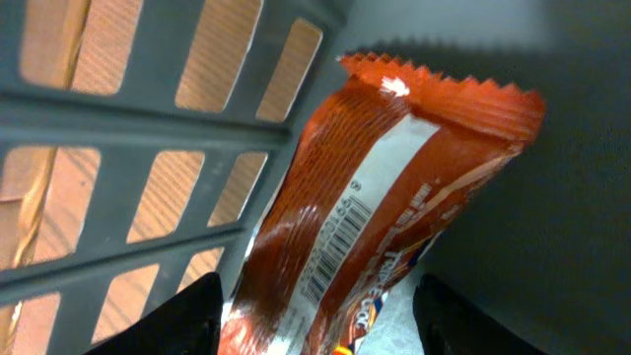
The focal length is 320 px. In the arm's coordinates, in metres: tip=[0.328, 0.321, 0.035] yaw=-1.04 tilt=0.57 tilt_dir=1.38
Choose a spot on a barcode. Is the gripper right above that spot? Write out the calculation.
Barcode: pixel (353, 220)
Going straight down, the gripper lands at: (315, 291)
Error right in the image ≈ 0.014 m
Error up in the image ≈ 0.024 m
Image right, in the arm's axes = (cos(yaw), sin(yaw)) = (cos(-1.04), sin(-1.04)) = (0.506, -0.862)
Image up, in the arm's axes = (-sin(yaw), cos(yaw)) = (0.862, 0.506)
Move = error right × image right + error up × image up = 0.014 × (0.506, -0.862) + 0.024 × (0.862, 0.506) = (0.028, 0.000) m
New position = tip + move = (0.328, 0.321) + (0.028, 0.000) = (0.356, 0.321) m
Distance to move = √(0.028² + 0.000²) = 0.028 m
Lined up (within 0.02 m)? 0.028 ≥ 0.02, so no
